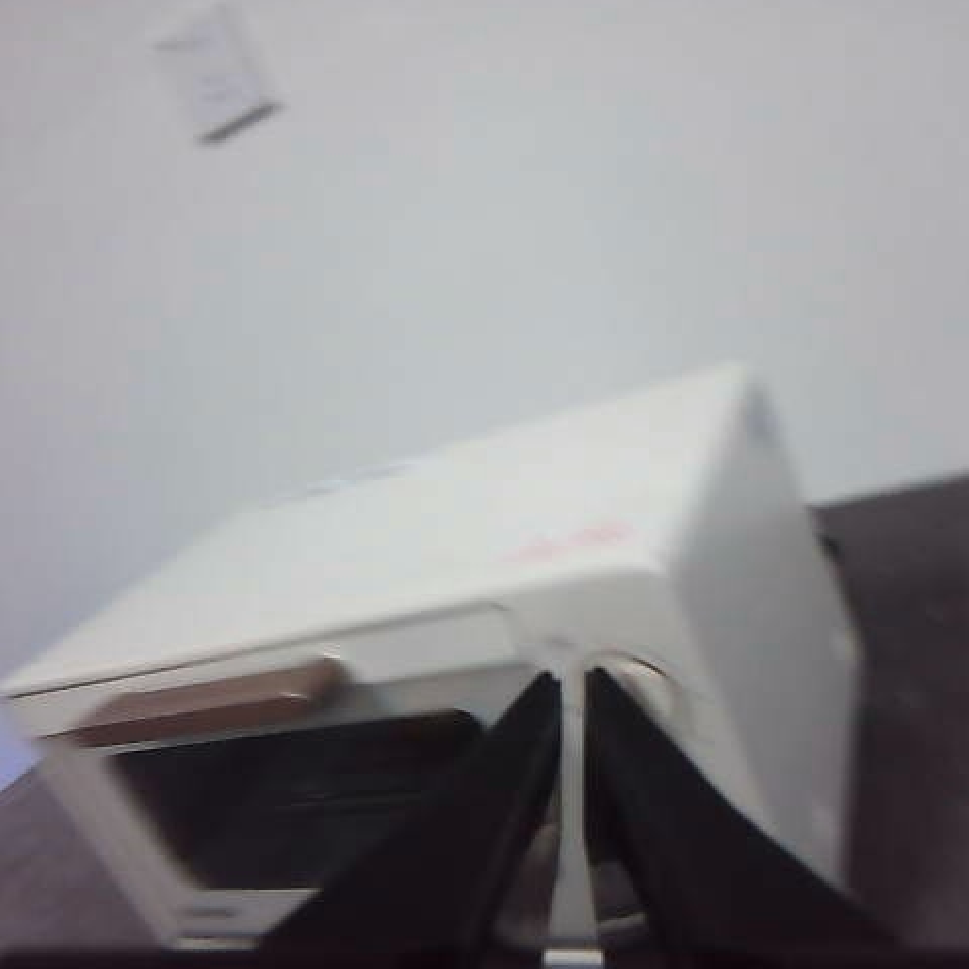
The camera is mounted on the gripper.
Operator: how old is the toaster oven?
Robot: can't tell from the photo
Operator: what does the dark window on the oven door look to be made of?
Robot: looks like glass
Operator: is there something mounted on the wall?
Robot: yes, upper left
Operator: What about the oven @ 514,583, within 30 centimetres of the jaw tips? (yes/no)
Robot: yes
